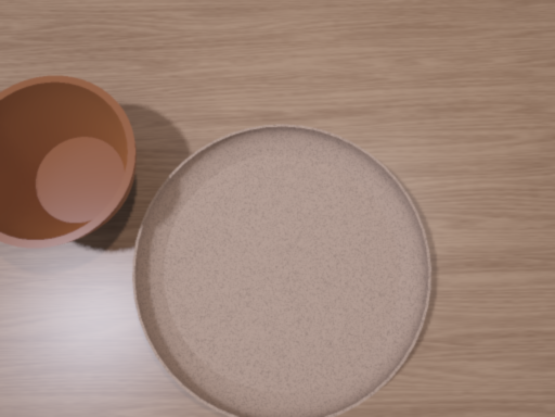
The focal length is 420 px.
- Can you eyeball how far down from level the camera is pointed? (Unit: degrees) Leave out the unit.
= 78
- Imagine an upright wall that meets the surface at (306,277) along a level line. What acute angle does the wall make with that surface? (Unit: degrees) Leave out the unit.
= 90
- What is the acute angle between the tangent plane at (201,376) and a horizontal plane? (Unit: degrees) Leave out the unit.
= 37
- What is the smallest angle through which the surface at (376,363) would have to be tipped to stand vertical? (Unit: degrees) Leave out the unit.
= 53
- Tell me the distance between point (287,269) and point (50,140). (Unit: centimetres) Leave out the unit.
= 19
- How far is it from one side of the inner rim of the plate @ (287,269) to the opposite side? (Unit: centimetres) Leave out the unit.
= 18
